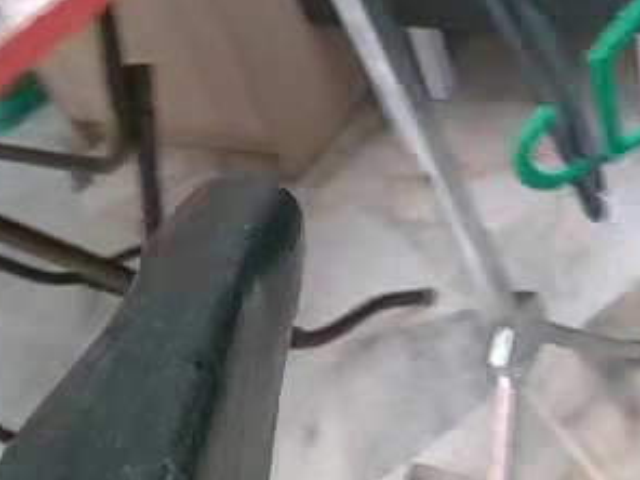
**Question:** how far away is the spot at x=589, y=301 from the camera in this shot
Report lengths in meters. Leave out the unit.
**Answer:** 1.070

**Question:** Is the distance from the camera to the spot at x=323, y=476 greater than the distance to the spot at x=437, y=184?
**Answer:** yep

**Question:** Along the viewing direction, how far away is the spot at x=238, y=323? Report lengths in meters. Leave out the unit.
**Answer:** 0.075

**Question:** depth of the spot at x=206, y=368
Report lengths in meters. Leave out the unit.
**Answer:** 0.069

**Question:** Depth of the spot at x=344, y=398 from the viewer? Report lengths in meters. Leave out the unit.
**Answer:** 1.095

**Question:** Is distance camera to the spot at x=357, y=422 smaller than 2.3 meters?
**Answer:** yep

